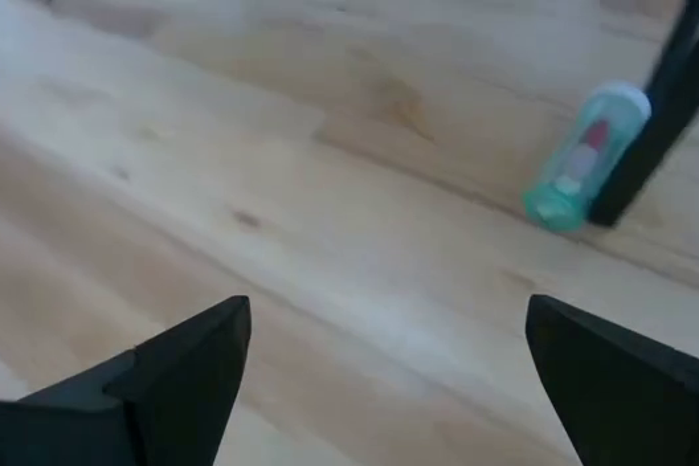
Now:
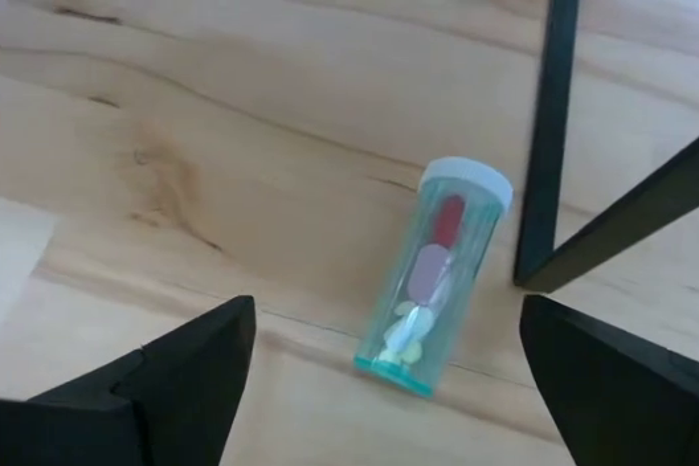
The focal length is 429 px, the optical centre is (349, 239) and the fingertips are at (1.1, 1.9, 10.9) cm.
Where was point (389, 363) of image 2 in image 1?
[562, 191]
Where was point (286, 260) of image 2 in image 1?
[476, 150]
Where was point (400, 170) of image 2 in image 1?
[560, 107]
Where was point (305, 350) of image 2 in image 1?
[486, 198]
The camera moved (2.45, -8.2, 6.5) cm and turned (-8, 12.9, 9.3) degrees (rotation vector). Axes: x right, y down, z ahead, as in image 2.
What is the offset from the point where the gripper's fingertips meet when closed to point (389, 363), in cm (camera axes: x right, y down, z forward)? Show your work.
Same point in image 1: (562, 191)
Lens distortion: small
Corrected for the turn = (562, 191) rotated by (8, -12.9, -9.3) degrees = (442, 110)
Shift in y = 110 - 363 = -253 px
Pixels from centre = 110 - 239 = -129 px
Depth = (focal length * move down - pixels from centre * move ahead) / shift = (429 * (-8.2) - (-129) * 6.5) / (-253) = (-3517.8 - (-838.5)) / (-253) = -2679.3 / (-253) = 10.6 cm
Right of the camera = (x - centre x) * depth / focal length = (389 - 349) * 10.6 / 429 = 1.0 cm
Down from the camera = (y - centre y) * depth / focal length = (363 - 239) * 10.6 / 429 = 3.1 cm
From the fingertips = (right, down, depth) - fingertips = (1.0, 3.1, 10.6) - (1.1, 1.9, 10.9) = (-0.1, 1.2, -0.3) cm
If I closed now, would that point be between the fingertips? maybe
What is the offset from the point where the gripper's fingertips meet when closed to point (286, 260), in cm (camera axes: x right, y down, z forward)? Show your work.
Same point in image 1: (476, 150)
Lens distortion: small
Corrected for the turn = (476, 150) rotated by (8, -12.9, -9.3) degrees = (359, 78)
Shift in y = 78 - 260 = -182 px
Pixels from centre = 78 - 239 = -161 px
Depth = (focal length * move down - pixels from centre * move ahead) / shift = (429 * (-8.2) - (-161) * 6.5) / (-182) = (-3517.8 - (-1046.5)) / (-182) = -2471.3 / (-182) = 13.6 cm
Right of the camera = (x - centre x) * depth / focal length = (286 - 349) * 13.6 / 429 = -2.0 cm
Down from the camera = (y - centre y) * depth / focal length = (260 - 239) * 13.6 / 429 = 0.7 cm
From the fingertips = (right, down, depth) - fingertips = (-2.0, 0.7, 13.6) - (1.1, 1.9, 10.9) = (-3.1, -1.2, 2.7) cm
If I closed now, would that point be between the fingertips? no
